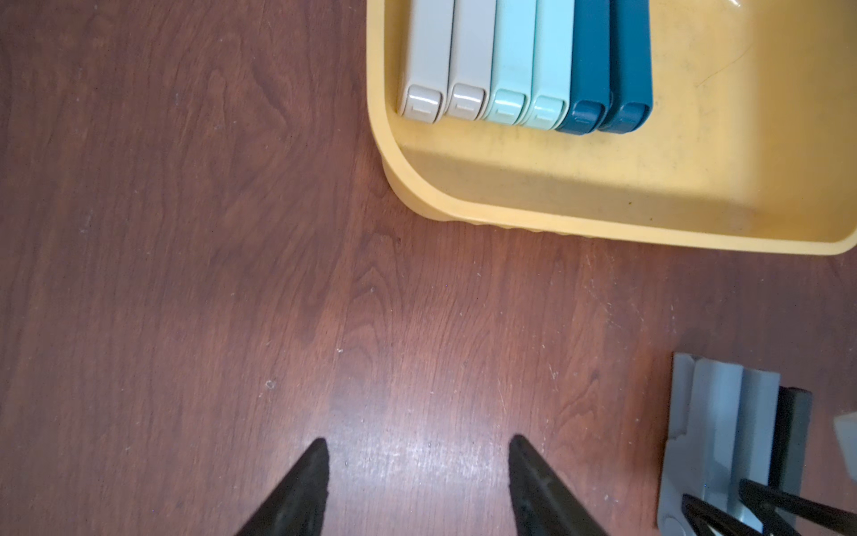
[request] To center the gripper on the yellow storage box @ (557, 185), go left or right?
[reply] Right.
[request] How far do you have to raise or lower the gripper, in its own frame, to point straight at the yellow storage box @ (557, 185)?
[reply] Up by 3.8 cm.
[request] What is the depth gap between the gripper fingertips and the yellow storage box @ (557, 185), along the approach direction only?
[reply] 17.3 cm.
